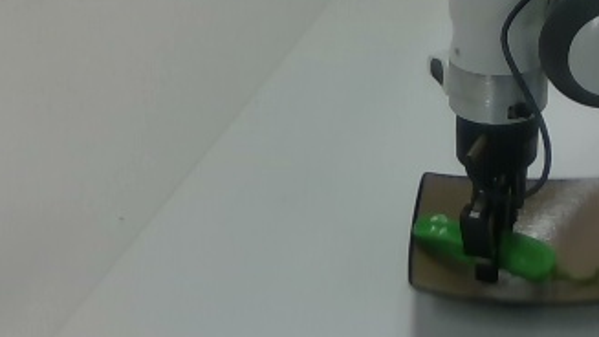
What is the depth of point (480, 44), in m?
0.937
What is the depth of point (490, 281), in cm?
107.7
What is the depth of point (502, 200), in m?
1.034
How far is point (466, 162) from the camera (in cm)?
101.6
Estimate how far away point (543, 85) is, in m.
0.966
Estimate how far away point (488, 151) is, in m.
0.994
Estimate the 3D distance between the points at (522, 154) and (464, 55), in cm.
11.0
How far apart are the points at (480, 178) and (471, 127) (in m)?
0.050
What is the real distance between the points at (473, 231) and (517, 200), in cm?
7.6
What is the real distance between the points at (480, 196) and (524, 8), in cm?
18.4
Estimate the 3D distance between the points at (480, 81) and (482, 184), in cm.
10.6
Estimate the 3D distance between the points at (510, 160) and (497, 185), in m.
0.030
